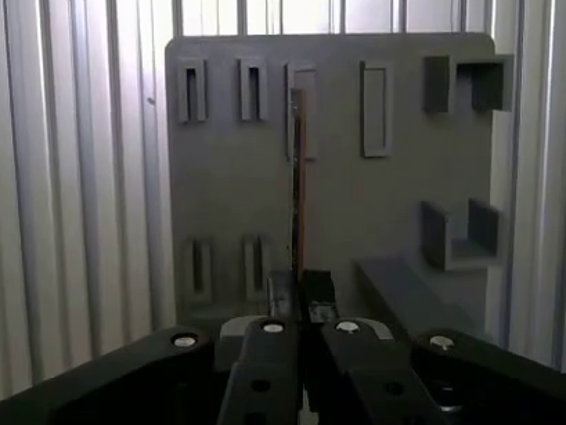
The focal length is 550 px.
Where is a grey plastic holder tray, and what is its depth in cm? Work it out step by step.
Position in the image: (399, 105)
Endpoints: (172, 177), (489, 176)
Apparent size = √((489 - 172)² + (177 - 176)²) = 317 px
Actual size ≈ 20.4 cm
Depth = focal length × actual size / apparent size = 550 × 20.4 / 317 = 35.4 cm
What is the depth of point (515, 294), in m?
0.372
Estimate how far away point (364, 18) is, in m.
0.341
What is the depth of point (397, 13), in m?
0.344
